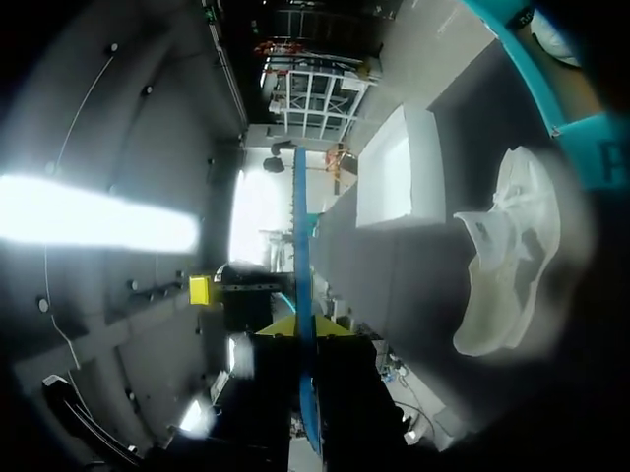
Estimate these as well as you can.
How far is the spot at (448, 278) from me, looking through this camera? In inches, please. 14.2 in
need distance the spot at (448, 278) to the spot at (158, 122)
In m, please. 3.541 m
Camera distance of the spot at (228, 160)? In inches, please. 180.9 in
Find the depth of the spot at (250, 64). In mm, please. 3137 mm
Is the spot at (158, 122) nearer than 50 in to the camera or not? no
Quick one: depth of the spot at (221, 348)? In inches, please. 173.8 in
